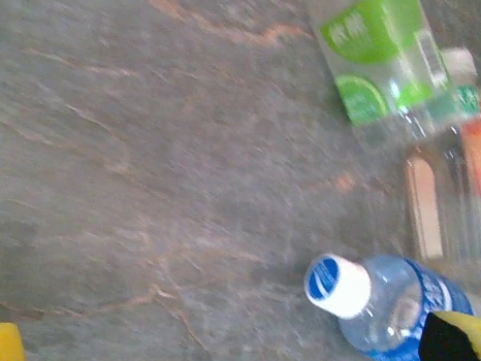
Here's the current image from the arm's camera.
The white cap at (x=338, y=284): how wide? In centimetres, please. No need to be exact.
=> I'd estimate 4 cm.
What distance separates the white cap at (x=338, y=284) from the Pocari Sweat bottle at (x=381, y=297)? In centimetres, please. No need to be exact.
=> Around 3 cm.
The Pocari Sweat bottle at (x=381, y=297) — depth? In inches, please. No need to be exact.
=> The depth is 9 in.
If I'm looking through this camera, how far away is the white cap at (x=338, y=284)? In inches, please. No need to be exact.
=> I'd estimate 8 in.
